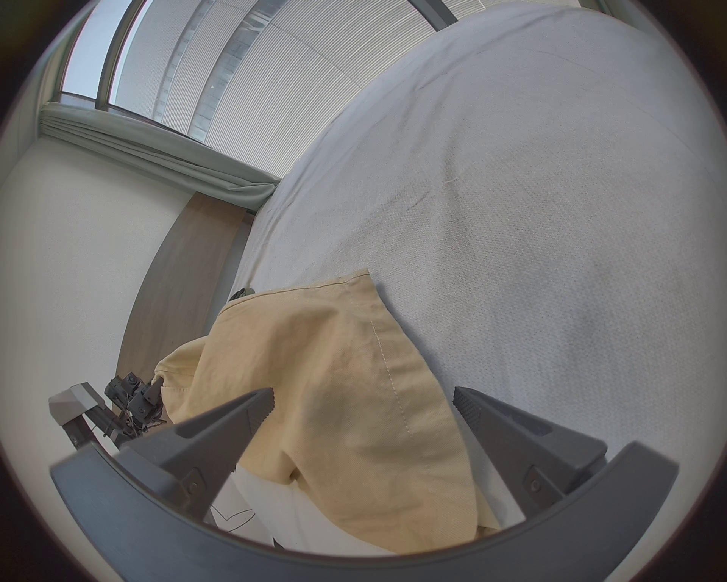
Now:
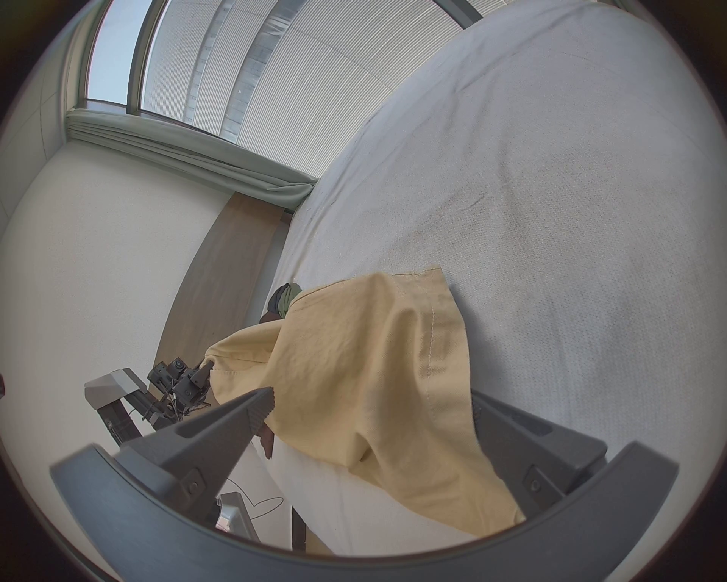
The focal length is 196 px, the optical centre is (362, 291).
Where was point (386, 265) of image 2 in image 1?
[328, 271]
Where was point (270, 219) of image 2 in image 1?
[232, 220]
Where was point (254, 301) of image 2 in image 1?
[213, 306]
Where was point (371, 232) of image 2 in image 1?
[319, 235]
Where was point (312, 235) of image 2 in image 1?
[269, 237]
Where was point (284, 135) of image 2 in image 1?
[248, 133]
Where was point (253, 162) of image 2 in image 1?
[215, 161]
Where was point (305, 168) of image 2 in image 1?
[271, 168]
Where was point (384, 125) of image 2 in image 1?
[346, 125]
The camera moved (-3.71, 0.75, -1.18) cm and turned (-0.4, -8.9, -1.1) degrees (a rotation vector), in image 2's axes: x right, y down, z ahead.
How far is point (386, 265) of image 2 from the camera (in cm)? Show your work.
Same point in image 1: (328, 271)
Lens distortion: small
Without the rotation = (328, 271) rotated by (0.4, 8.9, 1.1) degrees = (359, 270)
Disparity in x = 359 - 386 = -27 px
Pixels from centre = 359 - 362 = -3 px
Depth = (focal length * move right - pixels from centre * move ahead) / disparity = (196 * (-3.71) - (-3) * (-1.18)) / (-27) = (-727.16 - 3.54) / (-27) = -730.7 / (-27) = 27.1 cm
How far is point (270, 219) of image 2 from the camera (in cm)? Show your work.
Same point in image 1: (232, 220)
Lens distortion: too large to triangulate
Depth by eye: about 124.8 cm
